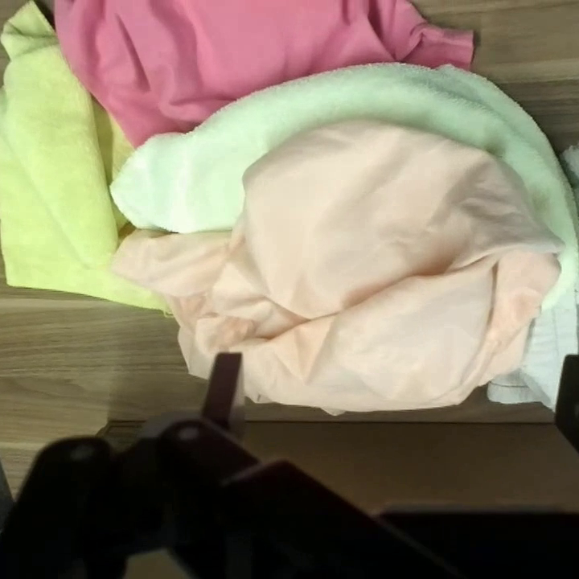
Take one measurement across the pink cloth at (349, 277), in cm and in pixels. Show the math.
Real span ~ 19.8 cm
Opposite edges: (273, 150), (428, 407)
Span in the image = sqrt((428 - 273)**2 + (407 - 150)**2) = 300 px
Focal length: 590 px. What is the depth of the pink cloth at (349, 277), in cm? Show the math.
Depth = focal length * real span / span in the image = 590 * 19.8 / 300 = 38.9 cm
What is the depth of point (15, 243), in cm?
51.0
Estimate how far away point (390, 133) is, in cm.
33.2
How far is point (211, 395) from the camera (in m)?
0.133
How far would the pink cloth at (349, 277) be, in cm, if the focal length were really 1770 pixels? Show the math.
Depth = focal length * real span / span in the image = 1770 * 19.8 / 300 = 116.8 cm
